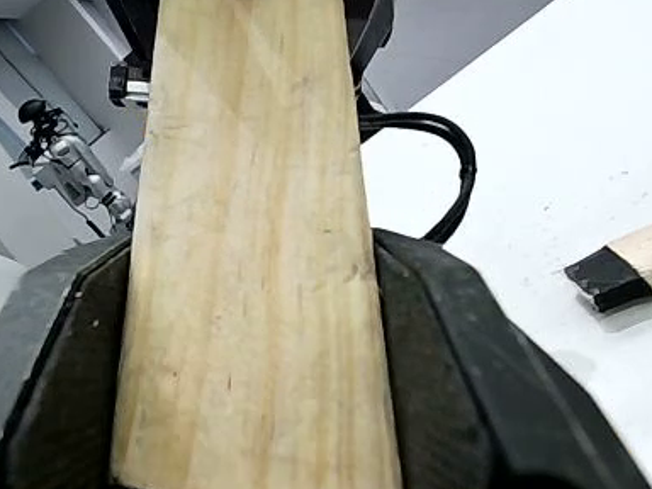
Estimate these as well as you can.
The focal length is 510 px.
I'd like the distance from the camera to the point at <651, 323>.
That's 27.8 cm.
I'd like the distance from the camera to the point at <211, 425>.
That's 7.3 cm.
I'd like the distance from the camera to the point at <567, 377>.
That's 6.3 cm.
